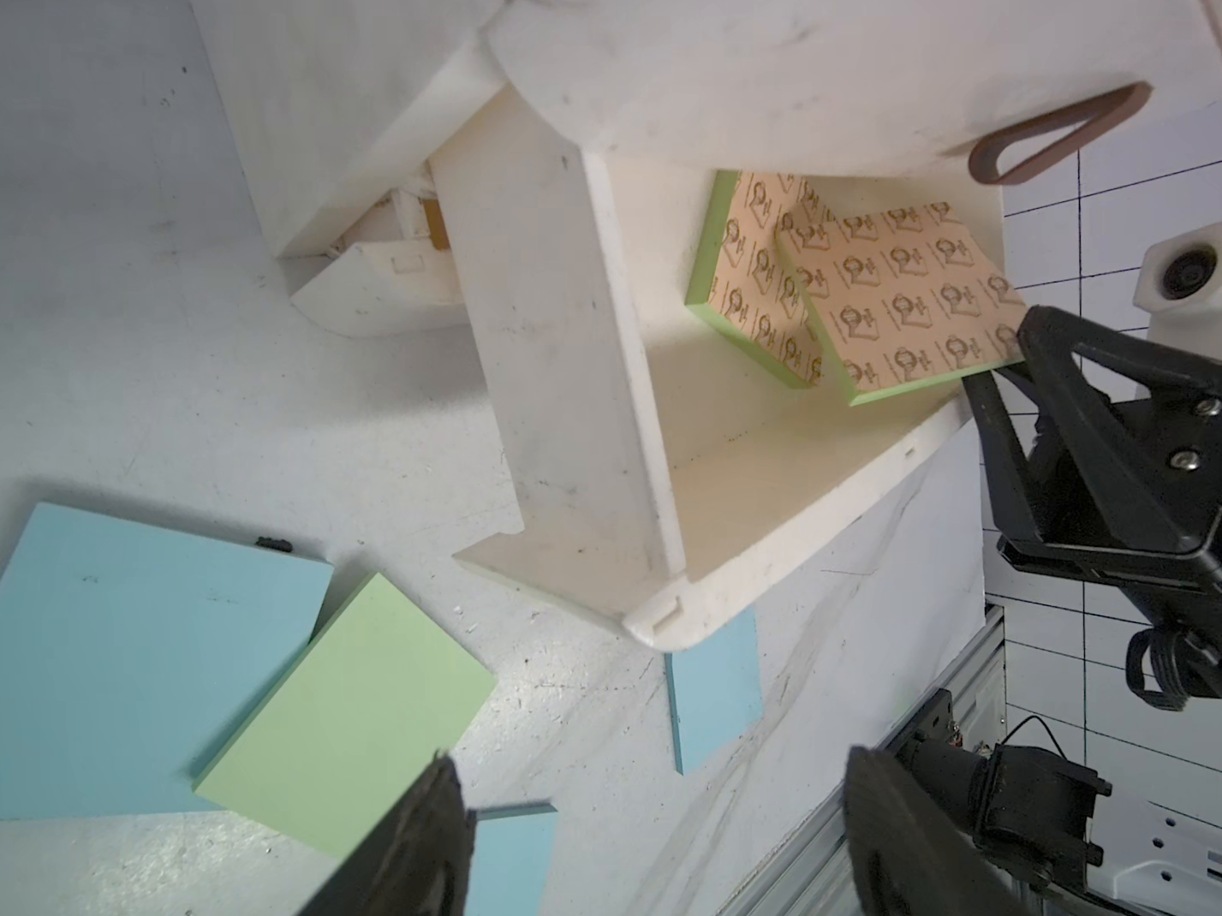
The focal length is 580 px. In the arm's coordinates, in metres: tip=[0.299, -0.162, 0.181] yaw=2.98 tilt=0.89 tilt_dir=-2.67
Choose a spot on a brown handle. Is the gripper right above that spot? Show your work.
Brown handle: at (1105, 110)
Spot straight below the gripper: (335, 603)
Gap right in the picture ≈ 0.105 m
Gap up in the picture ≈ 0.126 m
Picture right, in the arm's axes = (cos(yaw), sin(yaw)) = (cos(2.98), sin(2.98)) = (-0.987, 0.161)
Picture up, in the arm's axes = (-sin(yaw), cos(yaw)) = (-0.161, -0.987)
Move = gap right × picture right + gap up × picture up = 0.105 × (-0.987, 0.161) + 0.126 × (-0.161, -0.987) = (-0.124, -0.107) m
Target = tip + move = (0.299, -0.162) + (-0.124, -0.107) = (0.175, -0.269) m
Distance to move = √((-0.124)² + (-0.107)²) = 0.164 m
Lined up (within 0.02 m)? 0.164 ≥ 0.02, so no
